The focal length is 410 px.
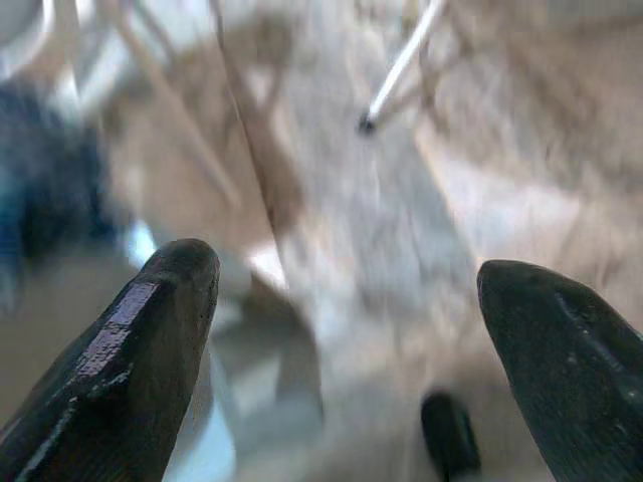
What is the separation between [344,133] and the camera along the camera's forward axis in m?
0.80

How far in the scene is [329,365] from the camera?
680mm

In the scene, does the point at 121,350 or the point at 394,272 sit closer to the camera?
the point at 121,350

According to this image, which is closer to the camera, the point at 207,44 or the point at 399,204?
the point at 399,204

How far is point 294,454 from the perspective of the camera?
2.136ft

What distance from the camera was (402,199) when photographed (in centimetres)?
73.7

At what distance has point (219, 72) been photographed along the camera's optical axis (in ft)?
2.92

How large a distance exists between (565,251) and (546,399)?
2.257 ft

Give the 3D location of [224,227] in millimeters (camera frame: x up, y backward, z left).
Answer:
(25, -793, 193)

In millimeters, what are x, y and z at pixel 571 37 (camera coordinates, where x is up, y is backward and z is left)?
(409, -817, -498)

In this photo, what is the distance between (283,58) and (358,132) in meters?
0.25

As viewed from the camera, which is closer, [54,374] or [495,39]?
[54,374]

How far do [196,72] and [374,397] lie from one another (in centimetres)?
76.3

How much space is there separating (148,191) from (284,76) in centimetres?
37.3

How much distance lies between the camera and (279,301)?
727 millimetres

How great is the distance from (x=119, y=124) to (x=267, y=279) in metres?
0.50

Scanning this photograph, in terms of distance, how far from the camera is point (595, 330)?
0.06 metres

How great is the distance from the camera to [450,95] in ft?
2.59

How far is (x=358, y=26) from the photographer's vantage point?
2.841 ft

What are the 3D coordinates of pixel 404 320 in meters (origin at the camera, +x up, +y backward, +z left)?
(-0.134, -0.679, -0.133)

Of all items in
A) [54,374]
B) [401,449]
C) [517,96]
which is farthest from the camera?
[517,96]

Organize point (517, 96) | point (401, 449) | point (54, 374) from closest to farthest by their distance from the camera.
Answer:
point (54, 374)
point (401, 449)
point (517, 96)

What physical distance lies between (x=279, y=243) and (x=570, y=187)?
0.52m
